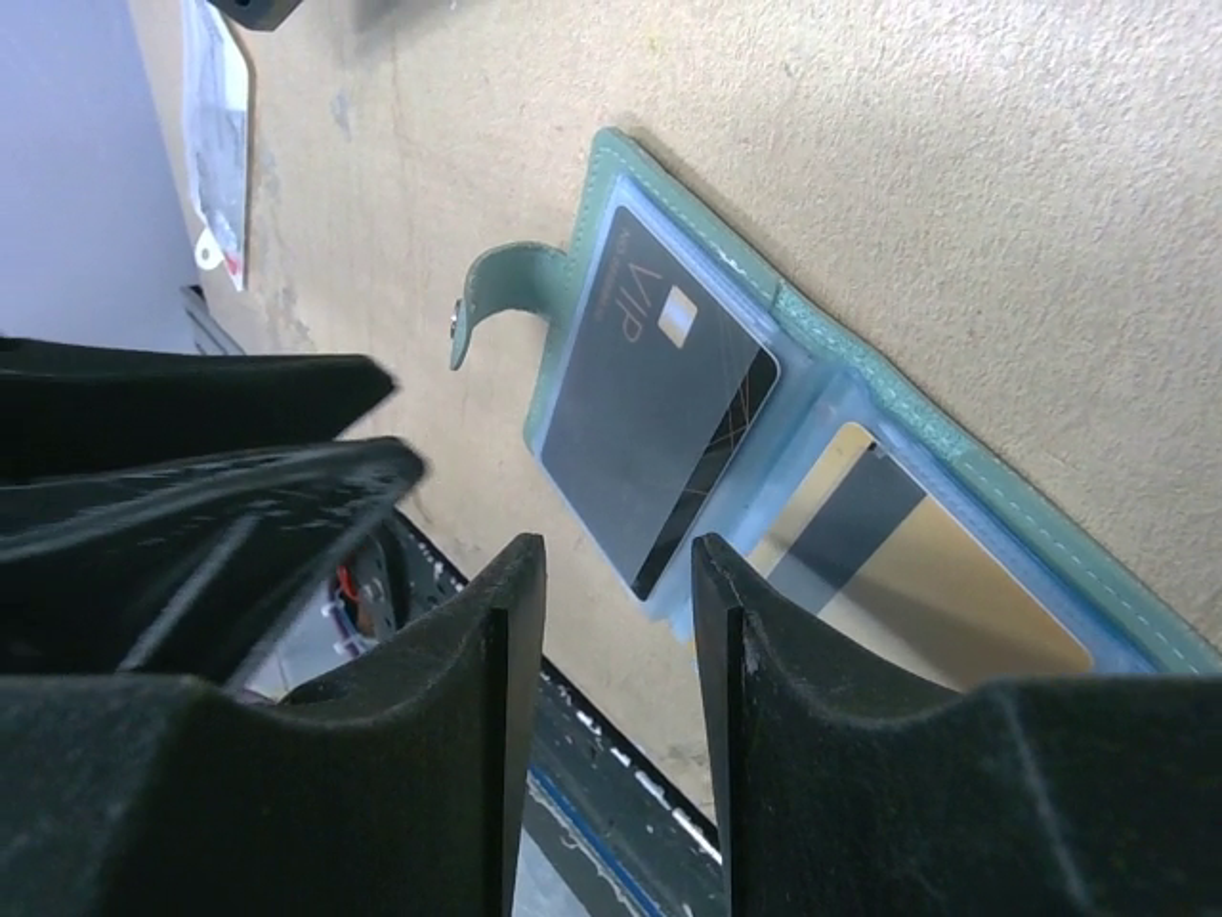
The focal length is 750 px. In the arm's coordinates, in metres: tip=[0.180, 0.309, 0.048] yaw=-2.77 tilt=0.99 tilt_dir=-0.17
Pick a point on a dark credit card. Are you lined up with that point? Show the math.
Dark credit card: at (669, 381)
Where the gripper would land if lowered straight down: (717, 507)
Gap right in the picture ≈ -0.015 m
Gap up in the picture ≈ 0.026 m
Picture right, in the arm's axes = (cos(yaw), sin(yaw)) = (cos(-2.77), sin(-2.77)) = (-0.932, -0.363)
Picture up, in the arm's axes = (-sin(yaw), cos(yaw)) = (0.363, -0.932)
Move = gap right × picture right + gap up × picture up = -0.015 × (-0.932, -0.363) + 0.026 × (0.363, -0.932) = (0.023, -0.019) m
Target = tip + move = (0.180, 0.309) + (0.023, -0.019) = (0.203, 0.290) m
Distance to move = √(0.023² + (-0.019)²) = 0.030 m
Lined up (within 0.02 m)? 0.030 ≥ 0.02, so no
